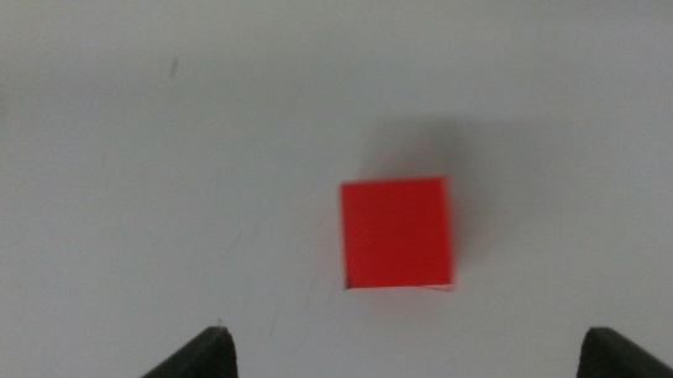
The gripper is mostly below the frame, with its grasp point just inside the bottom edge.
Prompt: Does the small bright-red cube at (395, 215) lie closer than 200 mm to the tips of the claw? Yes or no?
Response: yes

